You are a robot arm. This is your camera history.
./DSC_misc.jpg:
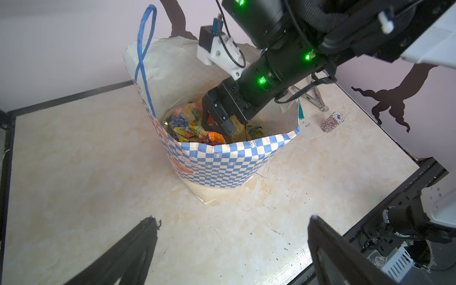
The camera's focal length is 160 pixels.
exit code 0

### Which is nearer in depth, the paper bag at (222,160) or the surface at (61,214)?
Should be the paper bag at (222,160).

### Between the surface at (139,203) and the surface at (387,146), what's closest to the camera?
The surface at (139,203) is nearer.

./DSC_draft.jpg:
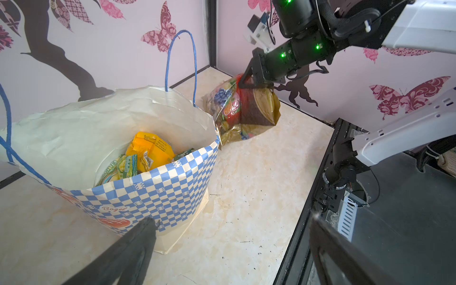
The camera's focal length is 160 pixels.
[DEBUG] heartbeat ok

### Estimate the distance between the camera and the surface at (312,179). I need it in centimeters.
I'd say 53.3 centimeters.

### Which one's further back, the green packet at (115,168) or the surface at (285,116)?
It would be the surface at (285,116).

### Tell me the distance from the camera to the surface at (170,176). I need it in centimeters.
Approximately 23.6 centimeters.

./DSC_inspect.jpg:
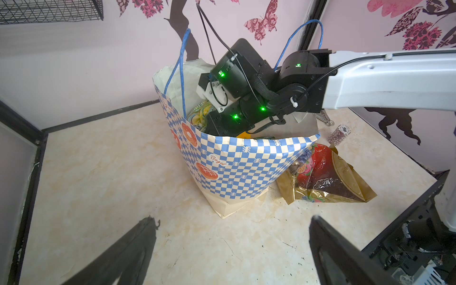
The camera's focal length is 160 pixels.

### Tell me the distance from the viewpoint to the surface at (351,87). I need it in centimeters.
Its depth is about 20.0 centimeters.

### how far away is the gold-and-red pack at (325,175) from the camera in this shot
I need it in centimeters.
Depth: 43.6 centimeters.

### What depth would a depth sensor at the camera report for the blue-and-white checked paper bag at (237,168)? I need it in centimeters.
I'd estimate 28.2 centimeters.

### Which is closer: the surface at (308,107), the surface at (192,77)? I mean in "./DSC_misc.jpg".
The surface at (192,77) is closer.

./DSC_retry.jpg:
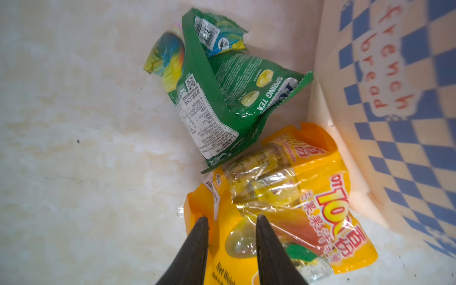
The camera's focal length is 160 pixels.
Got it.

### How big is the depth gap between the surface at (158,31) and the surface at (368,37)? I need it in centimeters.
Estimated 9.8 centimeters.

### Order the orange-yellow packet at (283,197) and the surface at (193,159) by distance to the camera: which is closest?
The orange-yellow packet at (283,197) is nearer.

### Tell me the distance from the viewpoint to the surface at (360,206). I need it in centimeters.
The surface at (360,206) sits about 14.6 centimeters away.

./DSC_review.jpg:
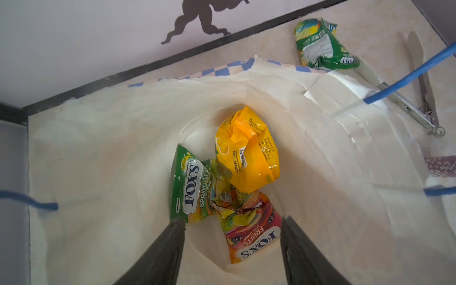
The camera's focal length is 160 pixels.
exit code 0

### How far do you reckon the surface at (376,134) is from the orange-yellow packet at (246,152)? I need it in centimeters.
The distance is about 17.2 centimeters.

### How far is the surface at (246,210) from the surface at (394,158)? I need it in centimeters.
That's roughly 23.0 centimeters.

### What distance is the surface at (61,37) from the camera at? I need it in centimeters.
Around 33.8 centimeters.

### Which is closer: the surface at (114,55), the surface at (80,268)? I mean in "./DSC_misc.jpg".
The surface at (80,268) is closest.

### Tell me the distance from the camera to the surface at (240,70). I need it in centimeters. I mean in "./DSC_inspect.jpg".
It's about 23.8 centimeters away.

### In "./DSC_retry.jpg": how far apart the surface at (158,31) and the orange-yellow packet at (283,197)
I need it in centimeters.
Somewhere around 21.3 centimeters.

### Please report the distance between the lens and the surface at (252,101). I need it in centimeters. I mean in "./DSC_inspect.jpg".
I'd say 26.1 centimeters.

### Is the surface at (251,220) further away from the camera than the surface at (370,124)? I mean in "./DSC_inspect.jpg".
no

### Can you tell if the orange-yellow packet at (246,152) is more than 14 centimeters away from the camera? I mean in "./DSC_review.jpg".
yes

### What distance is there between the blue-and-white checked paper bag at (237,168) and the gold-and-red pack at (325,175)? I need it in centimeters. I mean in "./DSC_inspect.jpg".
Close to 29.8 centimeters.

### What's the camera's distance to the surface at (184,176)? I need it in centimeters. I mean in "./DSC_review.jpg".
It's 31.6 centimeters away.

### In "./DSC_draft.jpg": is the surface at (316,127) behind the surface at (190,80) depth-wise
no

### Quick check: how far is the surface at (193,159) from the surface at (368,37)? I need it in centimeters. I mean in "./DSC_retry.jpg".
17.9 centimeters or so.

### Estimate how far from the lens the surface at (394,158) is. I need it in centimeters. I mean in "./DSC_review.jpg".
Depth: 13.3 centimeters.

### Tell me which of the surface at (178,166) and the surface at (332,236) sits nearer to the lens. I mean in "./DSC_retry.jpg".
The surface at (332,236) is in front.

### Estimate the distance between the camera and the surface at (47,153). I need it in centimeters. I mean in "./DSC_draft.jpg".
The camera is 30.0 centimeters from the surface at (47,153).

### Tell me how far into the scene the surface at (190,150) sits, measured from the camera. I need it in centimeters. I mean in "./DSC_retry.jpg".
It's roughly 19.2 centimeters from the lens.

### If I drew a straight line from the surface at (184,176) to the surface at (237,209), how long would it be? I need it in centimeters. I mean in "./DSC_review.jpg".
Looks like 12.0 centimeters.

